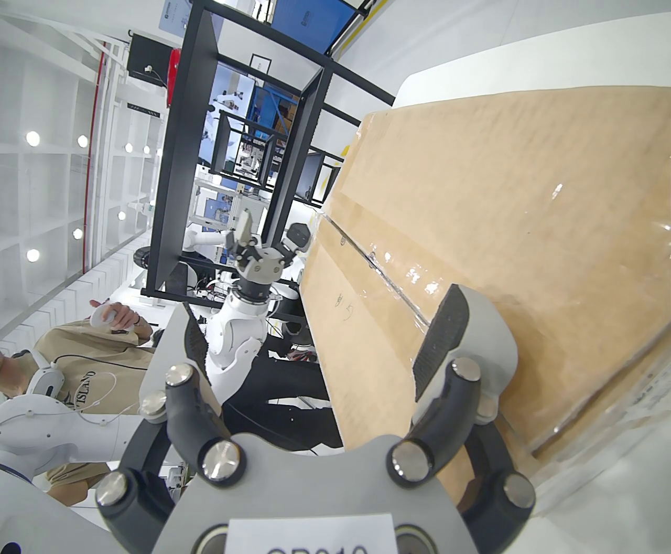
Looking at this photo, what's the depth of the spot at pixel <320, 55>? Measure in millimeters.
623 mm
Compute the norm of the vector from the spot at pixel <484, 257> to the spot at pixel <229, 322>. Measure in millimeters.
427 mm
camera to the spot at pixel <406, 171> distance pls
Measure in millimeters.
165 mm
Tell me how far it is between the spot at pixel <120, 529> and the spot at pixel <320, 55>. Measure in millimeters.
856 mm
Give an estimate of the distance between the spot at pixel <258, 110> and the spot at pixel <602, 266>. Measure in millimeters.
4409 mm
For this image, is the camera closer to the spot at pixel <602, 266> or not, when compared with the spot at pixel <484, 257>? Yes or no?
yes
